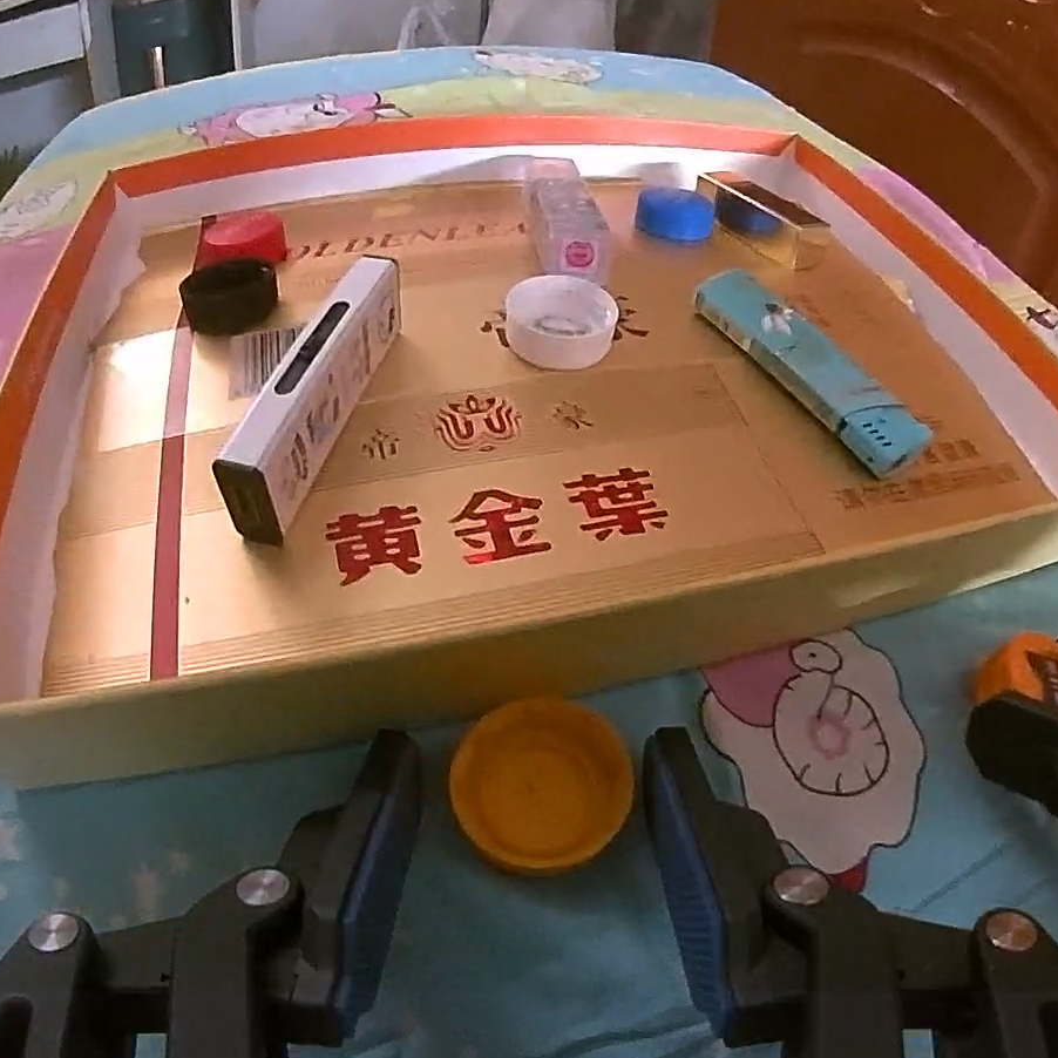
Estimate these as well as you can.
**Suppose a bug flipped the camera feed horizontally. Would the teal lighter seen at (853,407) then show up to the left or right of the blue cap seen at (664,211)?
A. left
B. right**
A

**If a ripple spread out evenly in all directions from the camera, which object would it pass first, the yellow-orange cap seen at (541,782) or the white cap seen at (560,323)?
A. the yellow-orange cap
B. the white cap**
A

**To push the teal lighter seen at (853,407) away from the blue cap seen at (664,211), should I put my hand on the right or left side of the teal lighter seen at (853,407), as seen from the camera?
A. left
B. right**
A

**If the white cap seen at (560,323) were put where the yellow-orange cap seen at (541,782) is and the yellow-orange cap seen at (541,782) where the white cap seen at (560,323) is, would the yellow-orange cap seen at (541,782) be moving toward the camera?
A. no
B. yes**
A

